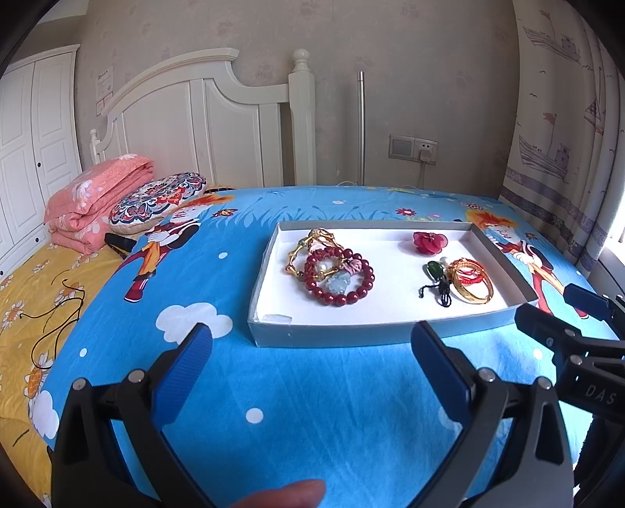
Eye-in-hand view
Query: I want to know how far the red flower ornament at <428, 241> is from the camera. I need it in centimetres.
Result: 27.6 cm.
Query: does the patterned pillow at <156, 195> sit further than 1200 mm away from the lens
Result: Nope.
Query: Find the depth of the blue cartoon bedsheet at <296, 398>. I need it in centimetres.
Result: 15.0 cm.
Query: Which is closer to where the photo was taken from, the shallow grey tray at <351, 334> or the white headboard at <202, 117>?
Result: The shallow grey tray.
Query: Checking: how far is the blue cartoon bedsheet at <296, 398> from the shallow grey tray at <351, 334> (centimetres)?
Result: 6.3 cm.
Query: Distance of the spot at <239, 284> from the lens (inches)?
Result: 10.1 in.
